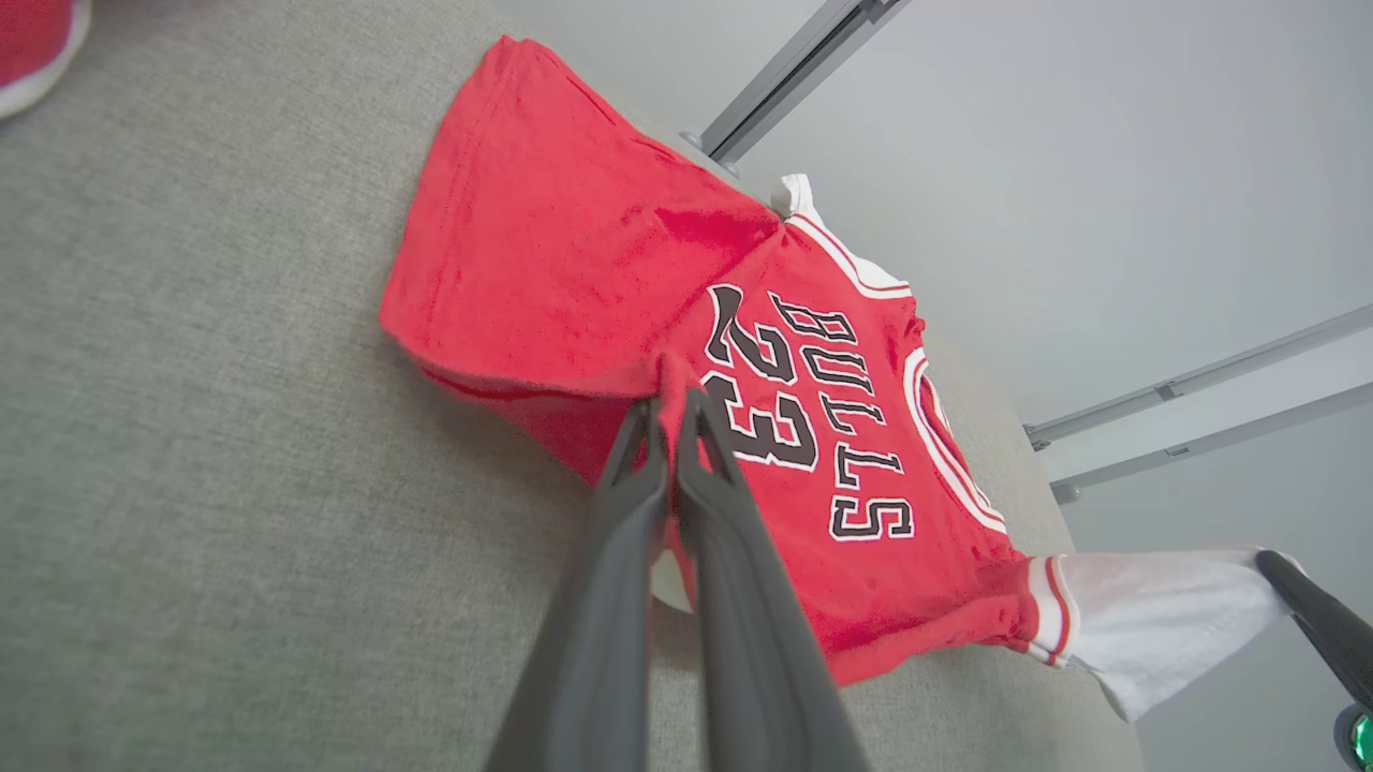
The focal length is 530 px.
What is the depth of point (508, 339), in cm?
19.0
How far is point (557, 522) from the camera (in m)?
0.176
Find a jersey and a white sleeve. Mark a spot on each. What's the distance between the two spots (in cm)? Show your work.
Jersey: at (603, 285), depth ≈ 23.4 cm
White sleeve: at (1175, 607), depth ≈ 24.6 cm
Difference across the image ≈ 31.7 cm
Depth difference = 24.6 - 23.4 = 1.2 cm
Straight-line distance = √(difference across the image² + depth difference²) = √(31.7² + 1.2²) = 31.7 cm
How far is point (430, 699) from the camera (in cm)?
13.6
